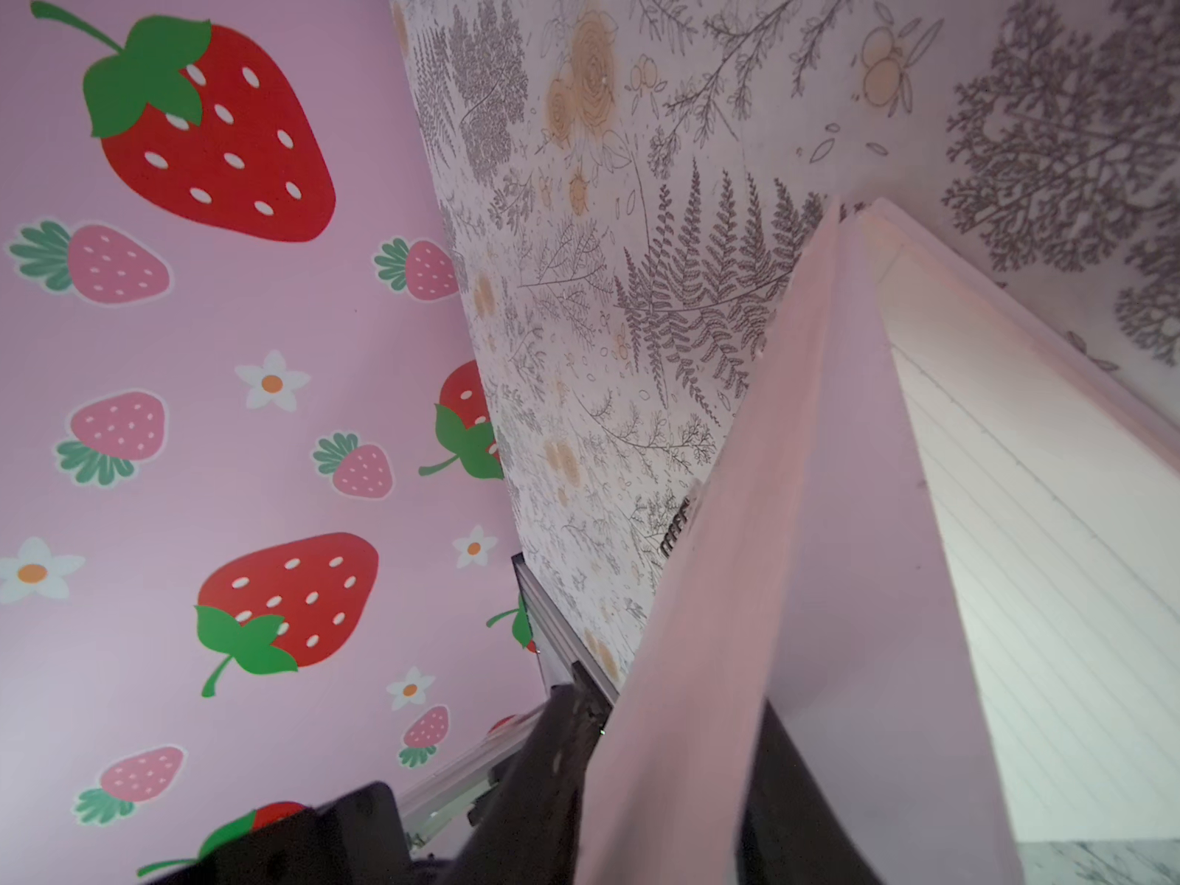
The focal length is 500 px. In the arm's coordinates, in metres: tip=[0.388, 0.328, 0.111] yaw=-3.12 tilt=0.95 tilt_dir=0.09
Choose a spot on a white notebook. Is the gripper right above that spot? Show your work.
White notebook: at (1171, 661)
Going straight down, the gripper lands at: (941, 509)
Error right in the image ~ 0.054 m
Error up in the image ~ -0.006 m
Image right, in the arm's axes = (cos(yaw), sin(yaw)) = (cos(-3.12), sin(-3.12)) = (-1.000, -0.022)
Image up, in the arm's axes = (-sin(yaw), cos(yaw)) = (0.022, -1.000)
Move = error right * image right + error up * image up = 0.054 * (-1.000, -0.022) + (-0.006) * (0.022, -1.000) = (-0.054, 0.005) m
Goal = tip + move = (0.388, 0.328) + (-0.054, 0.005) = (0.334, 0.333) m
Distance to move = sqrt((-0.054)**2 + 0.005**2) = 0.054 m
Lined up (within 0.02 m)? 0.054 >= 0.02, so no
